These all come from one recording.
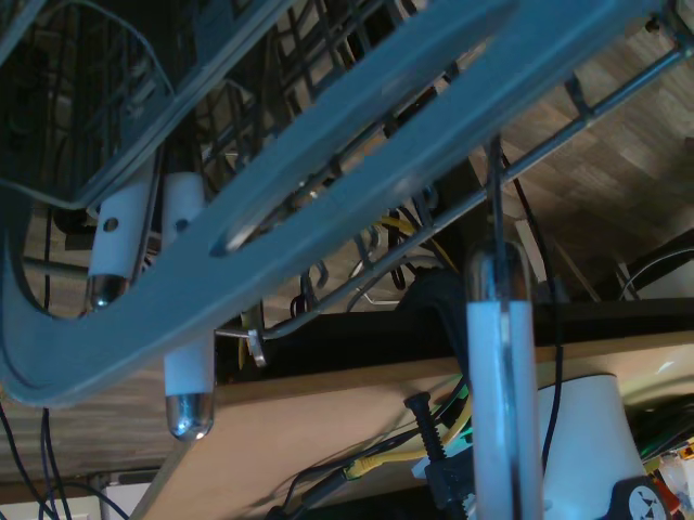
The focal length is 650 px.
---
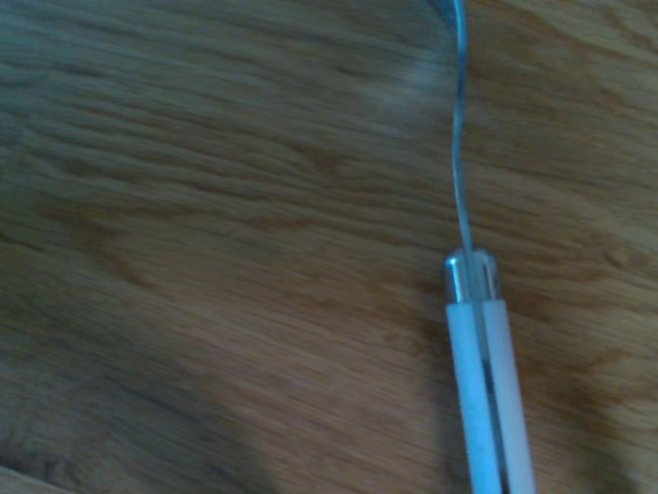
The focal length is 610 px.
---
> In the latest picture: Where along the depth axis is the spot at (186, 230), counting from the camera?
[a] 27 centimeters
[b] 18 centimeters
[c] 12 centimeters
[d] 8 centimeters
b
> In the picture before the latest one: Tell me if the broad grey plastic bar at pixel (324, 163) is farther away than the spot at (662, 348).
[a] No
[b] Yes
a
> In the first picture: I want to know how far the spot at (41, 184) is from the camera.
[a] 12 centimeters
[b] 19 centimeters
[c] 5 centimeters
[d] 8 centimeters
b
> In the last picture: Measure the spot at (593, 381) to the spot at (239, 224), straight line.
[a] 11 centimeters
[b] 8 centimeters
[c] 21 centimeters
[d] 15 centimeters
a
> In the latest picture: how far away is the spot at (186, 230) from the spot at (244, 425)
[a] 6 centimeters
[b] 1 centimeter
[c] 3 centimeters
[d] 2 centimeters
a
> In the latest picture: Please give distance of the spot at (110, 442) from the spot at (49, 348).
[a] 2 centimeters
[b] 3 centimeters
b
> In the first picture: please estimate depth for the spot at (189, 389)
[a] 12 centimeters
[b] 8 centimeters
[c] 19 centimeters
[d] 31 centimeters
c
